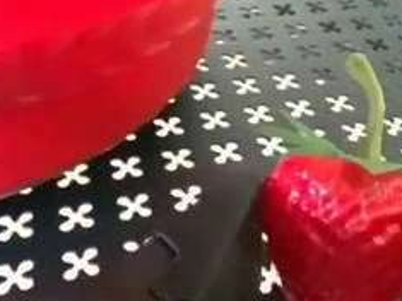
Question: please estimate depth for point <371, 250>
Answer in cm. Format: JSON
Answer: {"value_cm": 8.6}

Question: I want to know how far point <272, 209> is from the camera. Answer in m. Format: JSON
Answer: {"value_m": 0.097}

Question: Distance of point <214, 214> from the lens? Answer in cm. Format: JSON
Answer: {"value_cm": 8.6}

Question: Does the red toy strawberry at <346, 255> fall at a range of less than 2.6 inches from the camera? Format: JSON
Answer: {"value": false}

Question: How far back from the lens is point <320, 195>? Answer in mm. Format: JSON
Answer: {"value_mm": 89}

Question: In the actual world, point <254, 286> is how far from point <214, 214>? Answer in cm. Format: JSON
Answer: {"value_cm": 1.5}

